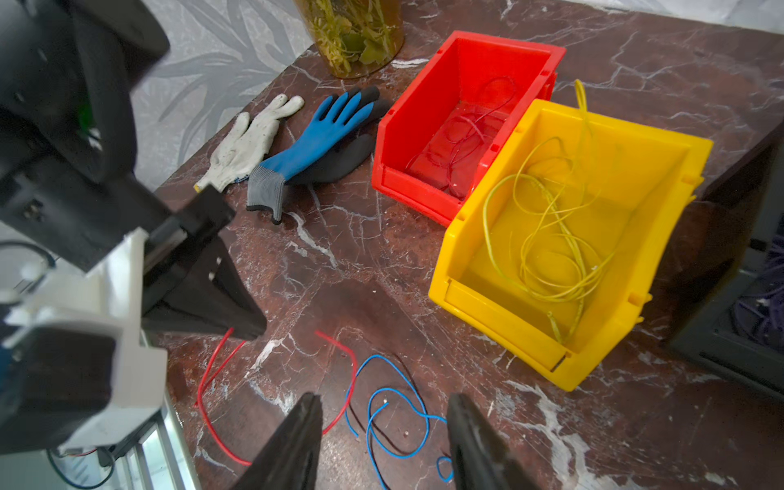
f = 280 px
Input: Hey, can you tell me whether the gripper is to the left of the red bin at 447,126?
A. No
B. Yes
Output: B
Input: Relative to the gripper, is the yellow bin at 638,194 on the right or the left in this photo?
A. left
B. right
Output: B
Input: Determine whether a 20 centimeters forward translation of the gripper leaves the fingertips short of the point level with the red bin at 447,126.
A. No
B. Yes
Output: B
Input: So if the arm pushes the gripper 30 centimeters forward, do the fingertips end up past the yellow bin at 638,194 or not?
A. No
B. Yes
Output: B
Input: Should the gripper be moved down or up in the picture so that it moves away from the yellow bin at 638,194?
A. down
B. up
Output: A
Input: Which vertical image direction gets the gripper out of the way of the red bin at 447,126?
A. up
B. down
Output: B
